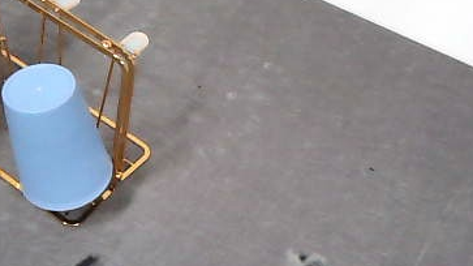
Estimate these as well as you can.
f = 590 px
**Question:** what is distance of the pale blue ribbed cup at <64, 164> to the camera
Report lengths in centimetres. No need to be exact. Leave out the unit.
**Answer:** 46

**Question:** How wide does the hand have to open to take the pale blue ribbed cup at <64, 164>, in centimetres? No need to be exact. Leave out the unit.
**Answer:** 7

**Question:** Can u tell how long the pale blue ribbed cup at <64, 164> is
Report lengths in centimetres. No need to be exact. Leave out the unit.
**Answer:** 12

